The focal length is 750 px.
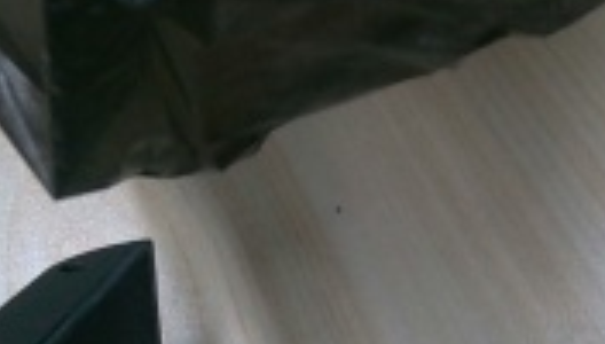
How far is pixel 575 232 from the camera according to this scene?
10.8 centimetres

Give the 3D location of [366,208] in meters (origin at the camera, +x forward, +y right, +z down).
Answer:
(0.114, 0.010, 0.006)

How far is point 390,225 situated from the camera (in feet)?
0.369

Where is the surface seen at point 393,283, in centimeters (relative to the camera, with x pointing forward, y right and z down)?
(10.7, 1.3, 1.6)

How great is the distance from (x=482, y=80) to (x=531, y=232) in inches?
1.20

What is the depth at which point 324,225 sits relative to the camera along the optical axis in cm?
11.4

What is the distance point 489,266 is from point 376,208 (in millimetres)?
20

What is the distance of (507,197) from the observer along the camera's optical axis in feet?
0.370

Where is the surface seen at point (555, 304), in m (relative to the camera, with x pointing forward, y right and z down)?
(0.103, 0.036, 0.019)

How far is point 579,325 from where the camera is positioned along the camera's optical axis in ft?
0.331

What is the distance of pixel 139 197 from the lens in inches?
4.74

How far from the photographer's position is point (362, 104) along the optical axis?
0.126 m

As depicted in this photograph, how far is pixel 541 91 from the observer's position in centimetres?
12.3

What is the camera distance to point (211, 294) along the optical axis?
109 mm
